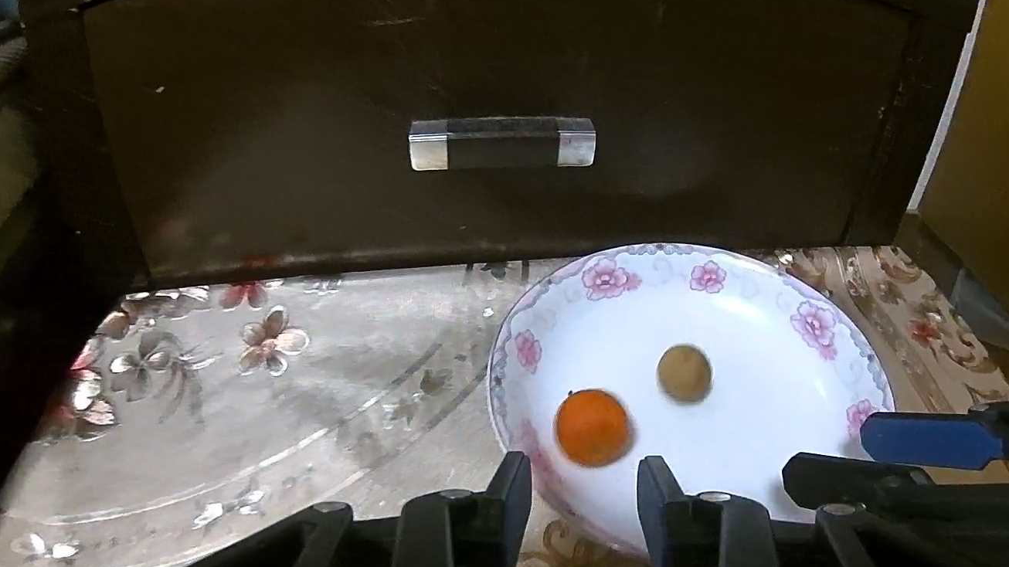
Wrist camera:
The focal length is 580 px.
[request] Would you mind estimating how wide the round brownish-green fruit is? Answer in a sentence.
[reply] Side to side, the width of the round brownish-green fruit is about 2.6 cm.
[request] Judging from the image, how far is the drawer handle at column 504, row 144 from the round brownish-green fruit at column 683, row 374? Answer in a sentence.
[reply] The real-world distance between the drawer handle and the round brownish-green fruit is approximately 13.7 cm.
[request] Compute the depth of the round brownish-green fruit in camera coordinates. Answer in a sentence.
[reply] Looking through the camera, the round brownish-green fruit is about 25.8 cm away.
